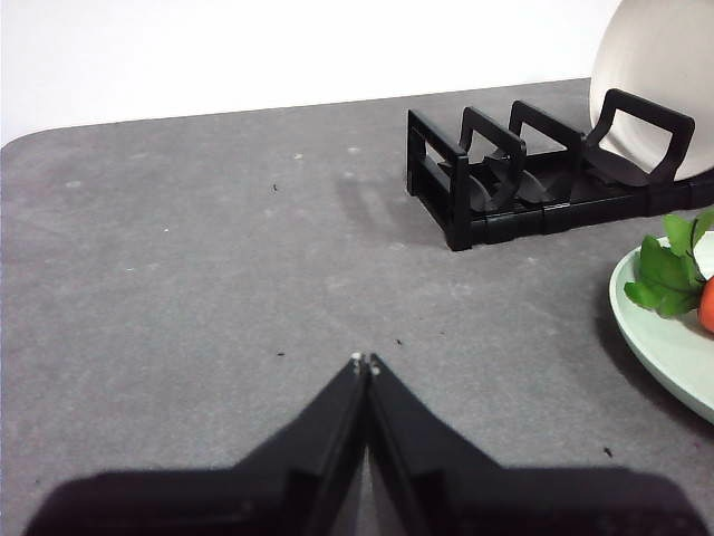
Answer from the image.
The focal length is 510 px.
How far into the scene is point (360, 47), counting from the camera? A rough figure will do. The z-distance from the camera to point (360, 47) is 28 inches.
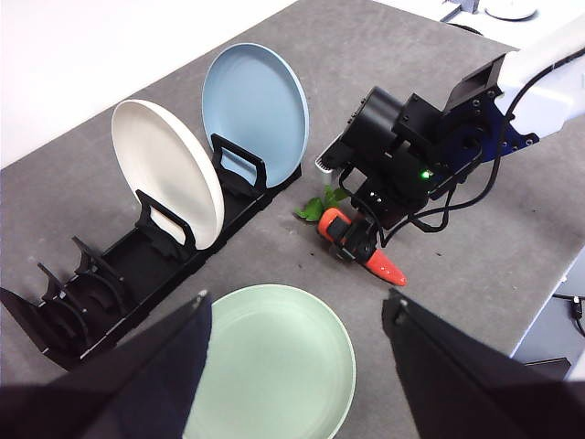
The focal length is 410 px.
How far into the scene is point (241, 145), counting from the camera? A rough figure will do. The z-distance from the camera to point (241, 145) is 24 inches.
